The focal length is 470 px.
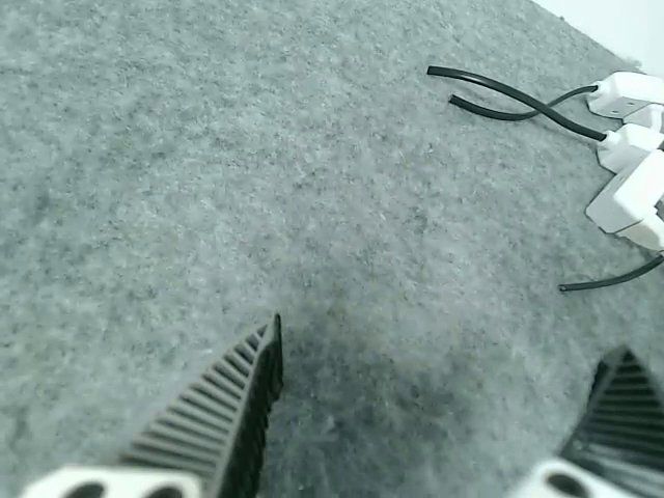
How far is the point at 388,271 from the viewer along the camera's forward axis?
0.21 metres

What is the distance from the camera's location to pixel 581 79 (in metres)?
0.36

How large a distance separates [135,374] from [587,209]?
0.26 m

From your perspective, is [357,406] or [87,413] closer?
[87,413]

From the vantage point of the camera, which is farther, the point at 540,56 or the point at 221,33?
the point at 540,56

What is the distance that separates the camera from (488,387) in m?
0.20

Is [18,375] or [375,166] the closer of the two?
[18,375]

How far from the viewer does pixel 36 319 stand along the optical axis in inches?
5.88

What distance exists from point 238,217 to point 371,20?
0.17 m

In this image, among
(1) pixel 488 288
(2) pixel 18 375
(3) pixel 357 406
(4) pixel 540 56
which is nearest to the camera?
(2) pixel 18 375

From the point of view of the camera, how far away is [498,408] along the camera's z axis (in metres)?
0.20

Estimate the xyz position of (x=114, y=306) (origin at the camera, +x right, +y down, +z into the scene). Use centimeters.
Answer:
(-7.3, 1.9, 16.0)

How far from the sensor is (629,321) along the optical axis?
258mm

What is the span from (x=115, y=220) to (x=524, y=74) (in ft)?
0.94

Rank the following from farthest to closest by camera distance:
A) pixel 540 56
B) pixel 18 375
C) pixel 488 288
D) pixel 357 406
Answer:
pixel 540 56
pixel 488 288
pixel 357 406
pixel 18 375

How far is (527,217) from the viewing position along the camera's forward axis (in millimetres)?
263

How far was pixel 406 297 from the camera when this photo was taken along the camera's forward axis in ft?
0.68

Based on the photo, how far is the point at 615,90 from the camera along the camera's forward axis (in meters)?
0.32

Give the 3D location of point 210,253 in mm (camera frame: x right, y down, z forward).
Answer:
(-46, 1, 181)

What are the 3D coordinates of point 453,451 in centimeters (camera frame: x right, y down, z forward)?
(4.9, 7.9, 18.5)

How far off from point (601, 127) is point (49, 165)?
34.5 centimetres

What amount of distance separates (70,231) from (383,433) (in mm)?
135

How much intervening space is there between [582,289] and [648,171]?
0.08 m
